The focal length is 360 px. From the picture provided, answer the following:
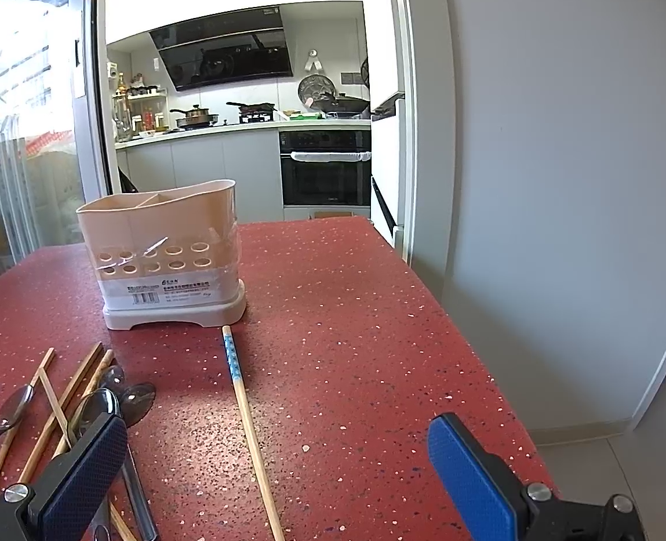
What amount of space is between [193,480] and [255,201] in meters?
2.026

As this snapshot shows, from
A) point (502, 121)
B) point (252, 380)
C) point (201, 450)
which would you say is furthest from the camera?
point (502, 121)

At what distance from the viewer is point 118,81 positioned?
2042 millimetres

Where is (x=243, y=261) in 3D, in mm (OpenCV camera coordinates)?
(-126, -13, 497)

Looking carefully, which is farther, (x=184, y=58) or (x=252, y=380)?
(x=184, y=58)

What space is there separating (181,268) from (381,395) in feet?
0.679

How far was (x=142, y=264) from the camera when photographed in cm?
29.9

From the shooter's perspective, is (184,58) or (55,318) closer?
(55,318)

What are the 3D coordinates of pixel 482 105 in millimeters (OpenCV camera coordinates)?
(252, -273, 507)

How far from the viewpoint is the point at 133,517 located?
0.453ft

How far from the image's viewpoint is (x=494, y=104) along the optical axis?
0.503 metres

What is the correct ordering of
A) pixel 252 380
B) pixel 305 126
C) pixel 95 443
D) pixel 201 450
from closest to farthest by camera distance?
pixel 95 443 < pixel 201 450 < pixel 252 380 < pixel 305 126

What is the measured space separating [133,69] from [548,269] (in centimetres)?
293.3

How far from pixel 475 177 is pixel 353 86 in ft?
6.568

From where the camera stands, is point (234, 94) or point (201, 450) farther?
point (234, 94)

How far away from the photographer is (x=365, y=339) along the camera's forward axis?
0.317 meters

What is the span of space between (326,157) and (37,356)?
1832mm

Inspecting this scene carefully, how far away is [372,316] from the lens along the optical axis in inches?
13.92

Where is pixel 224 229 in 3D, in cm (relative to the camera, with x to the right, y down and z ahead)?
(-9.6, -3.8, 30.9)

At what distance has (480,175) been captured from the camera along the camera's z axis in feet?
1.816

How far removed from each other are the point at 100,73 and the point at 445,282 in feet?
2.746

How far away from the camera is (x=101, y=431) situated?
7.9 cm

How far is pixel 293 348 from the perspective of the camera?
0.993ft
